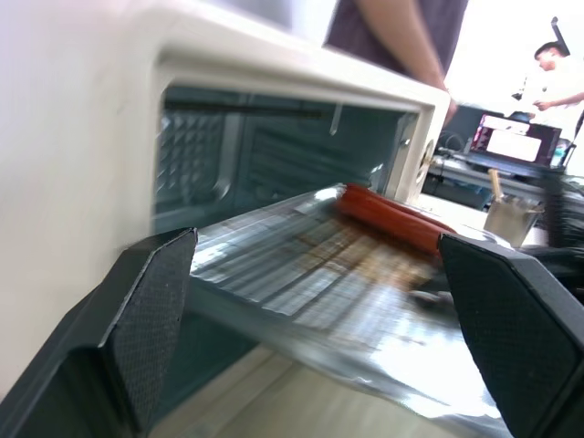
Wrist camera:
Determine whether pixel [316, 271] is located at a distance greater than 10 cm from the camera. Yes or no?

Yes.

